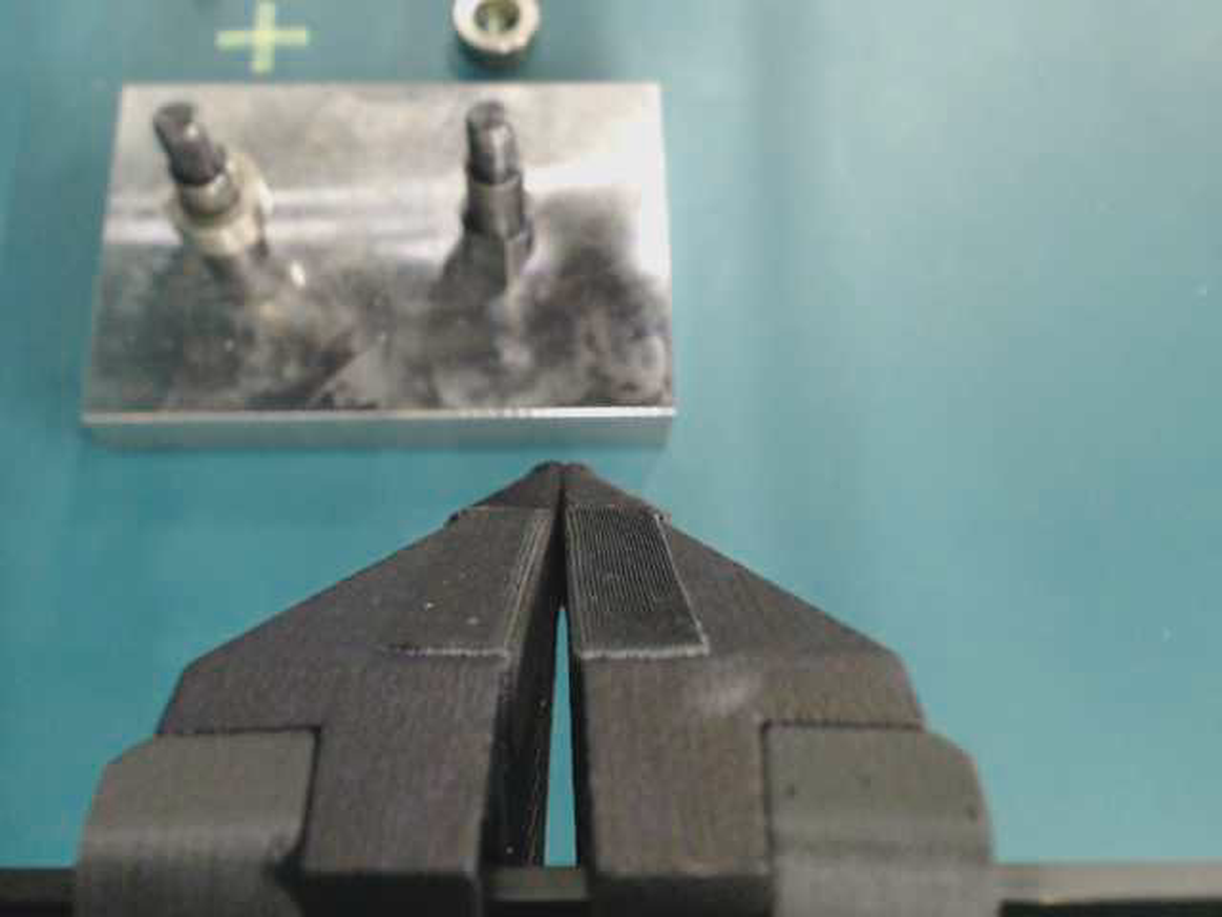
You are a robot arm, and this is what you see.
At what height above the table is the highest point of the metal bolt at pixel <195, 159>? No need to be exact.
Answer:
Measured up from the table, the highest point of the metal bolt at pixel <195, 159> is at 3 inches.
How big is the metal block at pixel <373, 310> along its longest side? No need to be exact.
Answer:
Measured end to end, the metal block at pixel <373, 310> is approximately 6 inches.
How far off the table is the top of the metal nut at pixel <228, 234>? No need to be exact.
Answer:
The top of the metal nut at pixel <228, 234> is 2 inches above the table.
